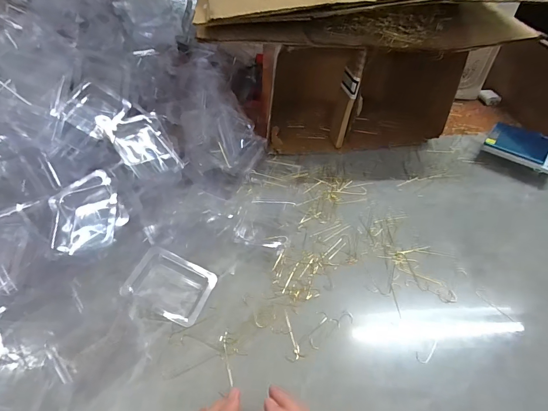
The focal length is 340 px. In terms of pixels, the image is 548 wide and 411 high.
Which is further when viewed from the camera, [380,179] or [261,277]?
[380,179]

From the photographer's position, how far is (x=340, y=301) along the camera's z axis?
16.91 inches

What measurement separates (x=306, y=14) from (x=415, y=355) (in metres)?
0.473

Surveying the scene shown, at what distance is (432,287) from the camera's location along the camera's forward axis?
0.453 metres

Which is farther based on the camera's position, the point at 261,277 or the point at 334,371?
the point at 261,277

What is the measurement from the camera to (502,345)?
39.1 centimetres

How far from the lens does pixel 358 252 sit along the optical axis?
49.2 centimetres

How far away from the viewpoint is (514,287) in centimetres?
45.7

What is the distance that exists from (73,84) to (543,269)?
2.411 feet

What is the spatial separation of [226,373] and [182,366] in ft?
0.161

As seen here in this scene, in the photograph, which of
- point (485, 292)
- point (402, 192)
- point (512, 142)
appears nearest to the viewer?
point (485, 292)

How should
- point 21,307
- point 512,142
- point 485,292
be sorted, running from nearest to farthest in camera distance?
1. point 21,307
2. point 485,292
3. point 512,142

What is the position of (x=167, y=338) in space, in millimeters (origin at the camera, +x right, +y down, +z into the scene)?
(-121, 152, 390)

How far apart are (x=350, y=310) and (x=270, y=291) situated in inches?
4.04

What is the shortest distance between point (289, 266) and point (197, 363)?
0.555 ft

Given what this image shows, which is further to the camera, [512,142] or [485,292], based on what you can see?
[512,142]

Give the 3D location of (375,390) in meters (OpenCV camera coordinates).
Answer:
(0.106, 0.193, 0.356)

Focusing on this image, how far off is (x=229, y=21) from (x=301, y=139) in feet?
0.891

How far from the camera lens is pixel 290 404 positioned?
0.299 metres

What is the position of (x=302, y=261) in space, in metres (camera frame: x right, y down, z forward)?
(0.039, 0.079, 0.477)

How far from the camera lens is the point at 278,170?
61.6 cm

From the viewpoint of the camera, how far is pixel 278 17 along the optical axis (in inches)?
19.29

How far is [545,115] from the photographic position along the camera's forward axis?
0.783 meters
